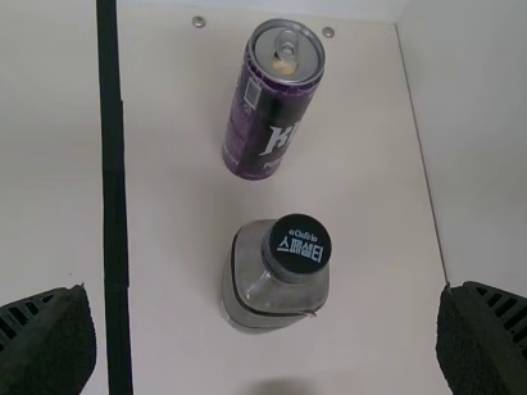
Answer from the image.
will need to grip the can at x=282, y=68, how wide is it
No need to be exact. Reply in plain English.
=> About 6 centimeters across.
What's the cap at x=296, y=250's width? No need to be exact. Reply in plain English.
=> Something like 4 centimeters.
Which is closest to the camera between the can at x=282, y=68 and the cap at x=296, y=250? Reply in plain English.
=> The cap, I think.
